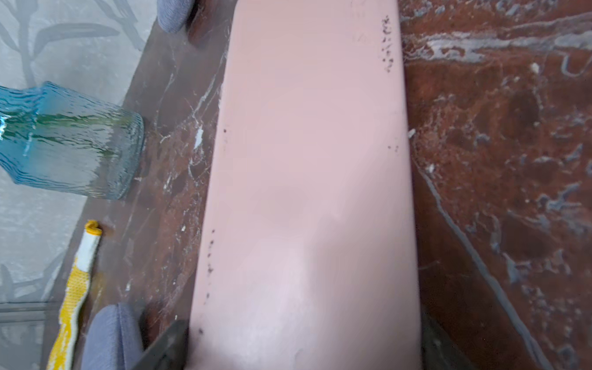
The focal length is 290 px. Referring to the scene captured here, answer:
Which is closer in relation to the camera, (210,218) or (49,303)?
(210,218)

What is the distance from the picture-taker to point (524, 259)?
0.088m

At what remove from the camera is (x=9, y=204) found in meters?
0.579

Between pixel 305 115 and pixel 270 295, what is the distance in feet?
0.181

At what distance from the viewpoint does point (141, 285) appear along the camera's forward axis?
29.8 cm

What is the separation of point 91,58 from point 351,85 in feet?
1.999

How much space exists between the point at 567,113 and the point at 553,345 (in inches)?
2.44

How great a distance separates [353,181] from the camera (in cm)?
9.2

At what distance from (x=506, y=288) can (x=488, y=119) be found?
0.172 ft

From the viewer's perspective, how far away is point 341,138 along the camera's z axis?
0.097m

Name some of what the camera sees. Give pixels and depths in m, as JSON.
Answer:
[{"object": "smooth pink eyeglass case", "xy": [310, 178], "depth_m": 0.095}]

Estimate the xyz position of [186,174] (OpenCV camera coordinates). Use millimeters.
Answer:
(-102, -10, 278)

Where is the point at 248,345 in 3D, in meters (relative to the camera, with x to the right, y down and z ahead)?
(-0.013, 0.042, 0.086)

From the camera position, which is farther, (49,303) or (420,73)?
(49,303)

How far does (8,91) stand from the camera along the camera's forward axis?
342mm

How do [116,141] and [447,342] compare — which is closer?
[447,342]

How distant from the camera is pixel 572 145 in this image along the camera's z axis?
84 mm

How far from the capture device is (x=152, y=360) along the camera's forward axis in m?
0.079
